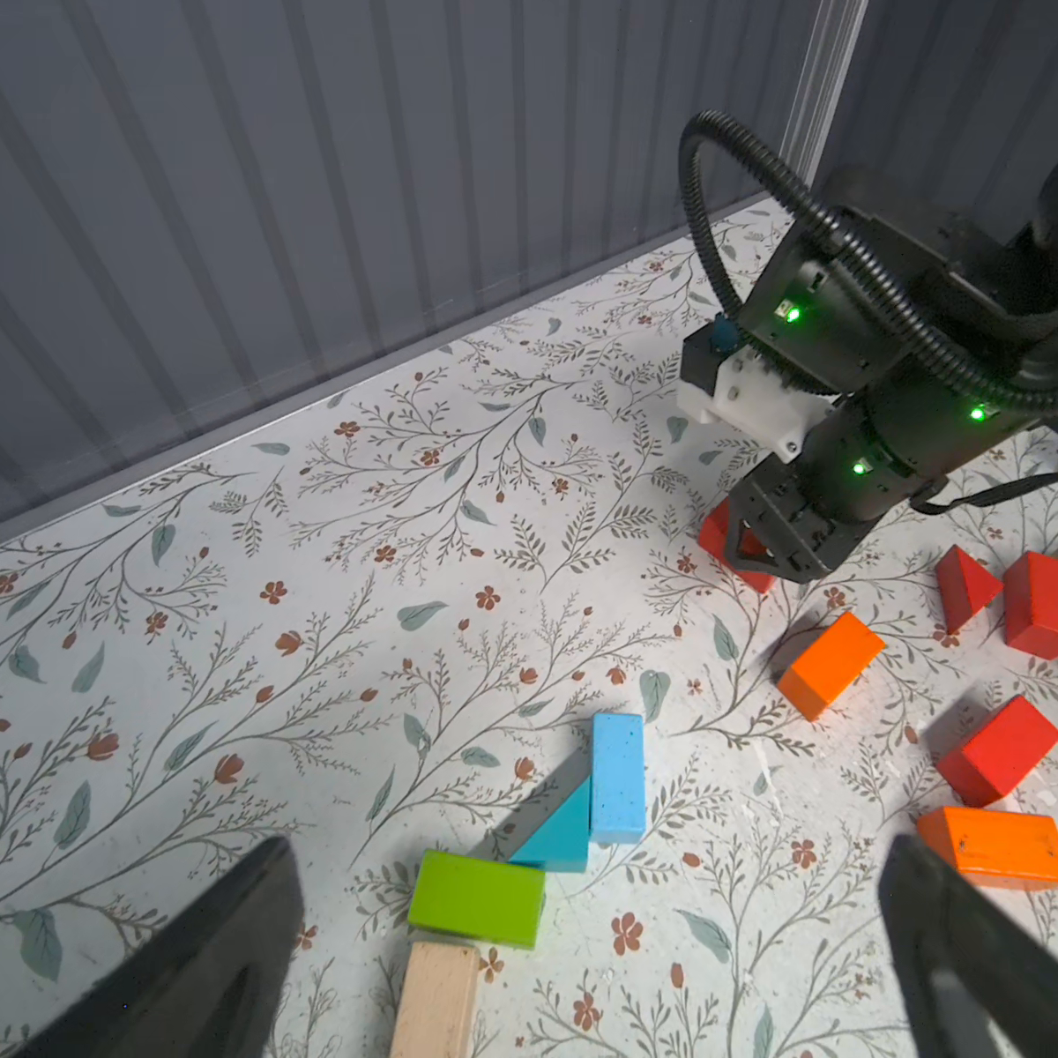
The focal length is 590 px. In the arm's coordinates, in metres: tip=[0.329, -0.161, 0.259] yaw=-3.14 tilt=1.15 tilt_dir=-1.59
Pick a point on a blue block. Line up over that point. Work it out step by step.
Blue block: at (618, 773)
Going straight down, the gripper lands at: (567, 982)
Error right in the picture ≈ 0.024 m
Error up in the picture ≈ 0.082 m
Picture right, in the arm's axes = (cos(yaw), sin(yaw)) = (cos(-3.14), sin(-3.14)) = (-1.000, -0.002)
Picture up, in the arm's axes = (-sin(yaw), cos(yaw)) = (0.002, -1.000)
Move = error right · picture right + error up · picture up = 0.024 · (-1.000, -0.002) + 0.082 · (0.002, -1.000) = (-0.024, -0.082) m
New position = tip + move = (0.329, -0.161) + (-0.024, -0.082) = (0.305, -0.243) m
Length of the move = √((-0.024)² + (-0.082)²) = 0.085 m
Lined up to begin with (within 0.02 m)? 0.085 ≥ 0.02, so no
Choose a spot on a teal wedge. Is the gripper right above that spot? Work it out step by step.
Teal wedge: at (562, 829)
Going straight down, the gripper lands at: (567, 982)
Error right in the picture ≈ -0.004 m
Error up in the picture ≈ 0.056 m
Picture right, in the arm's axes = (cos(yaw), sin(yaw)) = (cos(-3.14), sin(-3.14)) = (-1.000, -0.002)
Picture up, in the arm's axes = (-sin(yaw), cos(yaw)) = (0.002, -1.000)
Move = error right · picture right + error up · picture up = -0.004 · (-1.000, -0.002) + 0.056 · (0.002, -1.000) = (0.004, -0.056) m
New position = tip + move = (0.329, -0.161) + (0.004, -0.056) = (0.333, -0.217) m
Length of the move = √(0.004² + (-0.056)²) = 0.056 m
Lined up (within 0.02 m)? 0.056 ≥ 0.02, so no
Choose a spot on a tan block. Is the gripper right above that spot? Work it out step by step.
Tan block: at (436, 1000)
Going straight down, the gripper lands at: (567, 982)
Error right in the picture ≈ -0.056 m
Error up in the picture ≈ -0.008 m
Picture right, in the arm's axes = (cos(yaw), sin(yaw)) = (cos(-3.14), sin(-3.14)) = (-1.000, -0.002)
Picture up, in the arm's axes = (-sin(yaw), cos(yaw)) = (0.002, -1.000)
Move = error right · picture right + error up · picture up = -0.056 · (-1.000, -0.002) + (-0.008) · (0.002, -1.000) = (0.056, 0.008) m
New position = tip + move = (0.329, -0.161) + (0.056, 0.008) = (0.385, -0.153) m
Length of the move = √(0.056² + 0.008²) = 0.057 m
Lined up (within 0.02 m)? 0.057 ≥ 0.02, so no
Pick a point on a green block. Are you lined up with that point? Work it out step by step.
Green block: at (479, 898)
Going straight down, the gripper lands at: (567, 982)
Error right in the picture ≈ -0.042 m
Error up in the picture ≈ 0.027 m
Picture right, in the arm's axes = (cos(yaw), sin(yaw)) = (cos(-3.14), sin(-3.14)) = (-1.000, -0.002)
Picture up, in the arm's axes = (-sin(yaw), cos(yaw)) = (0.002, -1.000)
Move = error right · picture right + error up · picture up = -0.042 · (-1.000, -0.002) + 0.027 · (0.002, -1.000) = (0.042, -0.027) m
New position = tip + move = (0.329, -0.161) + (0.042, -0.027) = (0.371, -0.188) m
Length of the move = √(0.042² + (-0.027)²) = 0.050 m
Lined up (within 0.02 m)? 0.050 ≥ 0.02, so no
